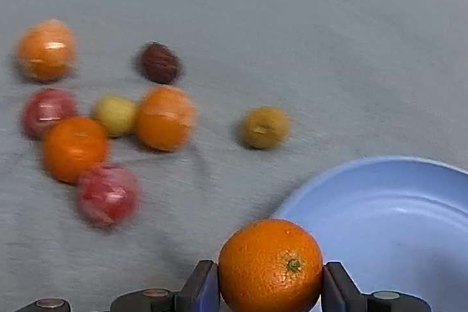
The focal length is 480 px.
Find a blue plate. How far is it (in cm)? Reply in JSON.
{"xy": [408, 224], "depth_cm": 27.3}
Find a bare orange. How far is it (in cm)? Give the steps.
Location: (166, 116)
Edge pixels: (157, 149), (173, 86)
Span in pixels = sqrt((173 - 157)^2 + (149 - 86)^2) = 65 px
Real span: about 3.8 cm
Depth = focal length * real span / span in pixels = 480 * 3.8 / 65 = 28.1 cm
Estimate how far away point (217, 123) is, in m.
0.304
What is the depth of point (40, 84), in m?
0.292
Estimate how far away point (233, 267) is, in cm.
14.8
